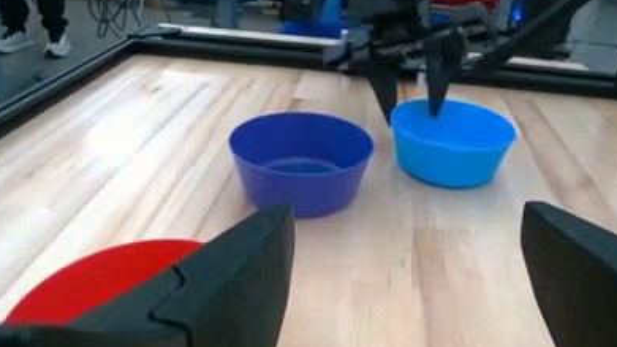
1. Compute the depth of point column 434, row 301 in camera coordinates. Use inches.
about 13.3 in
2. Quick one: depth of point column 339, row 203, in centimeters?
about 42.2 cm
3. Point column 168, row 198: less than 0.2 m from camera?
no
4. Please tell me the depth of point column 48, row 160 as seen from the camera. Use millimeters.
about 491 mm
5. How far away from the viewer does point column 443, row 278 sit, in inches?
about 14.1 in
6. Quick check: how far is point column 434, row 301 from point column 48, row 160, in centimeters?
about 36.6 cm
